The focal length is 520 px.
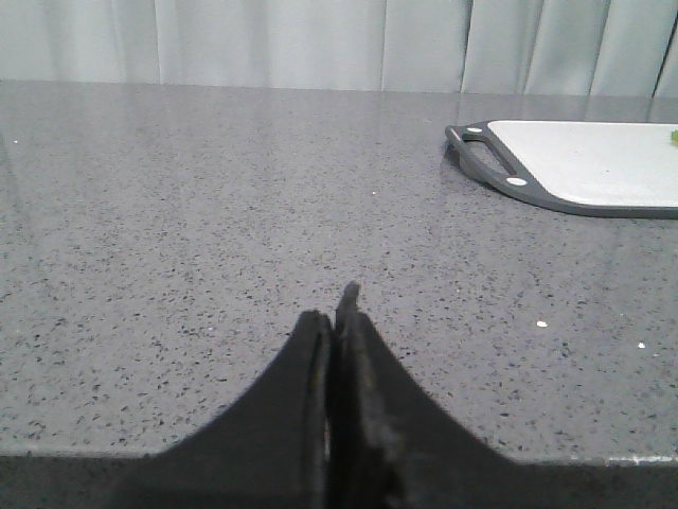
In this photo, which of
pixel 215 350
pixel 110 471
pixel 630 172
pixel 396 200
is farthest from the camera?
pixel 630 172

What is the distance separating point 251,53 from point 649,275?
59.8 cm

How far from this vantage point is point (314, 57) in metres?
0.737

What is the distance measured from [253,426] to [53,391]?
172 mm

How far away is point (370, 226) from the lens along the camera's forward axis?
13.63 inches

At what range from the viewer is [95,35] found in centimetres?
72.2

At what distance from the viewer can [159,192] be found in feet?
1.278

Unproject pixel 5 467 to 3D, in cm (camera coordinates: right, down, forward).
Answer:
(-11.5, 8.1, 17.9)

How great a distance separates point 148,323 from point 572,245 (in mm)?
253

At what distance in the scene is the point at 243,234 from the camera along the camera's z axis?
1.084 ft

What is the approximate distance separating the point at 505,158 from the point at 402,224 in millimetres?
166

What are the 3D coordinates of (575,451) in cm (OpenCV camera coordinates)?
(8.4, 7.8, 18.7)

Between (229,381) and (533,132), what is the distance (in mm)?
442

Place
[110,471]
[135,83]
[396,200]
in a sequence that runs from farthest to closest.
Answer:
1. [135,83]
2. [396,200]
3. [110,471]

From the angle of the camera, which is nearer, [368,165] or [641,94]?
[368,165]

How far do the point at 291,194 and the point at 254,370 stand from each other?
0.195 meters

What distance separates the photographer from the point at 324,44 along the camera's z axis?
0.729 metres

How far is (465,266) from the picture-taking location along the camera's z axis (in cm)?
30.1

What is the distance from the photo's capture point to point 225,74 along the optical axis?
0.746 metres

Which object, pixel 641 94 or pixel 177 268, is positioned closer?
pixel 177 268

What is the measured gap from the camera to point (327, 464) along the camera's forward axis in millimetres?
97

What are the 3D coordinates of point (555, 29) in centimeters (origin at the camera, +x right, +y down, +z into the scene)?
(29.6, -27.7, 71.9)

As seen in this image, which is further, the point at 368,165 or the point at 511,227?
the point at 368,165
